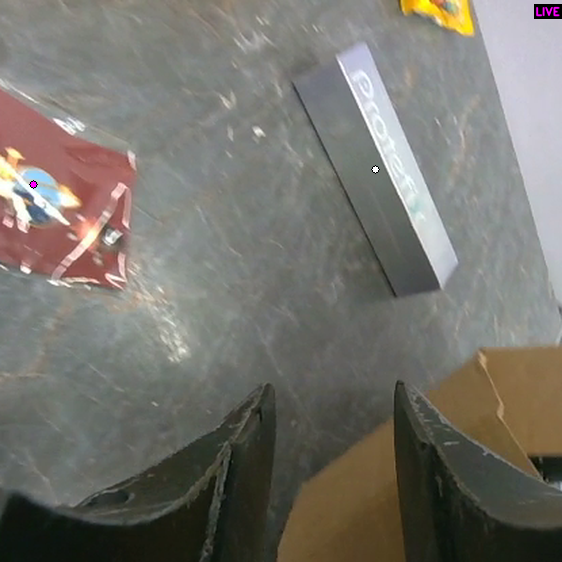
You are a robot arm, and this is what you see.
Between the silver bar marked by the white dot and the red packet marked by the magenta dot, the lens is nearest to the red packet.
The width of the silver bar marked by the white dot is 54 mm.
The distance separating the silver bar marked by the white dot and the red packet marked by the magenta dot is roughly 212 mm.
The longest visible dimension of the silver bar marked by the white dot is 166 mm.
